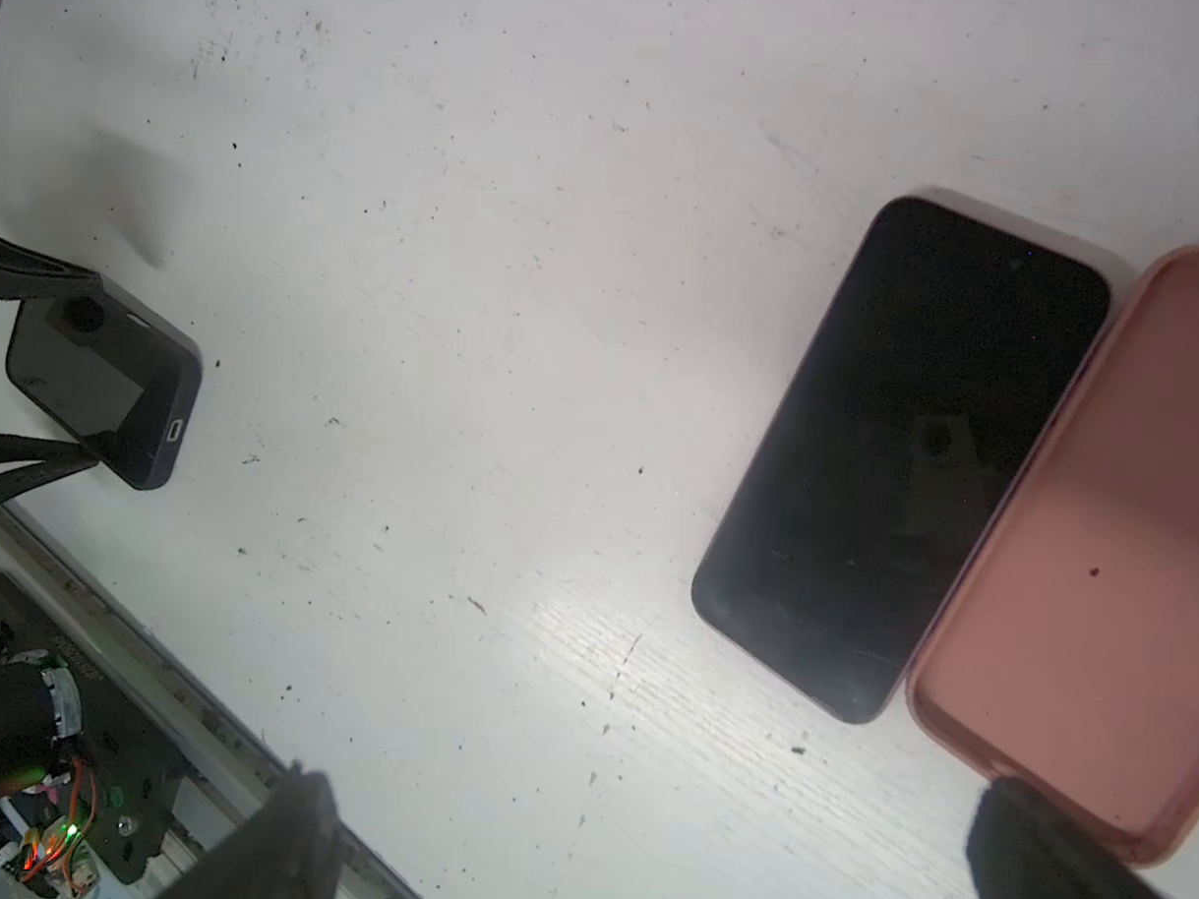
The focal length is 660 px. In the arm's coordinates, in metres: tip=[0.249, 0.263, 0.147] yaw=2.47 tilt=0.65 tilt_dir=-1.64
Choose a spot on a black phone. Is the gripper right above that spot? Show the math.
Black phone: at (900, 459)
Where the gripper would land: (806, 616)
Error right in the picture ≈ 0.030 m
Error up in the picture ≈ 0.048 m
Picture right, in the arm's axes = (cos(yaw), sin(yaw)) = (cos(2.47), sin(2.47)) = (-0.783, 0.622)
Picture up, in the arm's axes = (-sin(yaw), cos(yaw)) = (-0.622, -0.783)
Move = error right × picture right + error up × picture up = 0.030 × (-0.783, 0.622) + 0.048 × (-0.622, -0.783) = (-0.053, -0.019) m
New position = tip + move = (0.249, 0.263) + (-0.053, -0.019) = (0.196, 0.244) m
Distance to move = √((-0.053)² + (-0.019)²) = 0.056 m
Lined up (within 0.02 m)? 0.056 ≥ 0.02, so no
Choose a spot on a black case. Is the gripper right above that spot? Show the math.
Black case: at (182, 403)
Where the gripper would land: (806, 616)
Error right in the picture ≈ -0.316 m
Error up in the picture ≈ 0.077 m
Picture right, in the arm's axes = (cos(yaw), sin(yaw)) = (cos(2.47), sin(2.47)) = (-0.783, 0.622)
Picture up, in the arm's axes = (-sin(yaw), cos(yaw)) = (-0.622, -0.783)
Move = error right × picture right + error up × picture up = -0.316 × (-0.783, 0.622) + 0.077 × (-0.622, -0.783) = (0.200, -0.257) m
New position = tip + move = (0.249, 0.263) + (0.200, -0.257) = (0.449, 0.006) m
Distance to move = √(0.200² + (-0.257)²) = 0.326 m
Lined up (within 0.02 m)? 0.326 ≥ 0.02, so no
